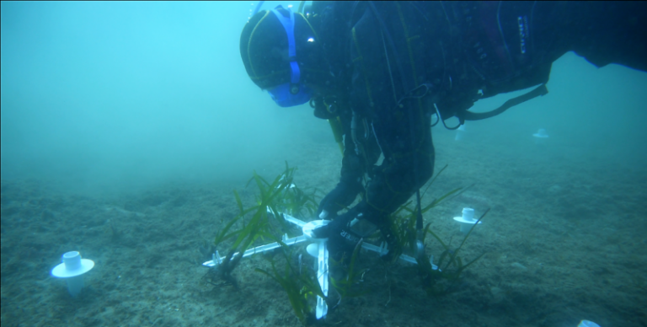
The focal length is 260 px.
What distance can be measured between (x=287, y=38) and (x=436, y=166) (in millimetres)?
5511

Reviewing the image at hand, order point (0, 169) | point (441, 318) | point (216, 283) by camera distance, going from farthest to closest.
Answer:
point (0, 169) → point (216, 283) → point (441, 318)

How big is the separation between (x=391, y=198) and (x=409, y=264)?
2.93 ft

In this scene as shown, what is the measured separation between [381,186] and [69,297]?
9.65 ft

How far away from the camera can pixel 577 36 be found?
5.06 feet

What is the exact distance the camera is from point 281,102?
214 cm

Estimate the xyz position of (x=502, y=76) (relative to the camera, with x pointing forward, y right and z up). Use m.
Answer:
(1.69, 1.17, 0.57)

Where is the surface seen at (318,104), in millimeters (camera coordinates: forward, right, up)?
(2379, -43, 547)

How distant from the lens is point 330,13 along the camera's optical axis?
1.92 meters

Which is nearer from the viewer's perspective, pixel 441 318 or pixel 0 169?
pixel 441 318

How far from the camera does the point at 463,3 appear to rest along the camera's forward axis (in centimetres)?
169

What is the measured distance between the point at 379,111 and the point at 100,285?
3007 mm

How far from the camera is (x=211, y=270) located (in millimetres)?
2494

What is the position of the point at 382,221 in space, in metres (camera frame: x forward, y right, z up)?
(2.17, 0.49, -0.49)

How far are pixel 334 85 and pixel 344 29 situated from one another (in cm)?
41

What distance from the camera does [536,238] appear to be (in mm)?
3174

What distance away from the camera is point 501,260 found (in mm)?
2652

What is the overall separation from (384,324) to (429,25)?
6.76ft

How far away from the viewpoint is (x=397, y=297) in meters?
2.09

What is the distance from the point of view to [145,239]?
3199 millimetres

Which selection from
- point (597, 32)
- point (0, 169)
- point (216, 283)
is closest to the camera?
point (597, 32)

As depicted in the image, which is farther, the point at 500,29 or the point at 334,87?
the point at 334,87
